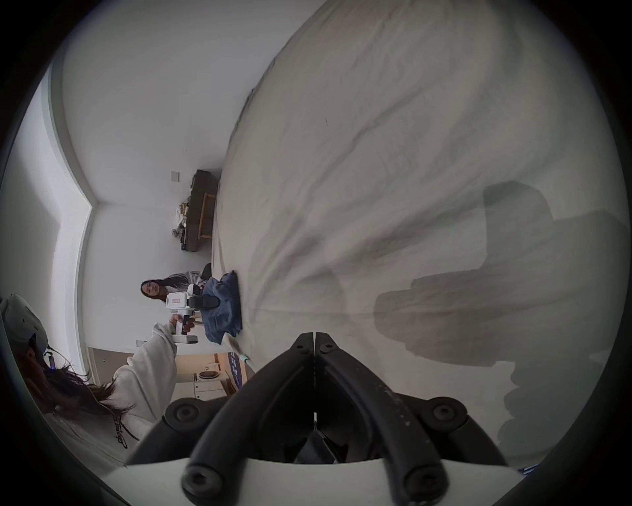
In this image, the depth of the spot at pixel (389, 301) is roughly 13.9 centimetres.
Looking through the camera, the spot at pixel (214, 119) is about 105.8 centimetres away.
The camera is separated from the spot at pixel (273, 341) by 30.8 centimetres.
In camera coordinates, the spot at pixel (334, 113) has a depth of 20.9 centimetres.
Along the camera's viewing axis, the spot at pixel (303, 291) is 23.9 centimetres out.
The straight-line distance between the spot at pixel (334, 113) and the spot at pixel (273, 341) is 37.9 centimetres.
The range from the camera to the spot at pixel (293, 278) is 25.8 centimetres.
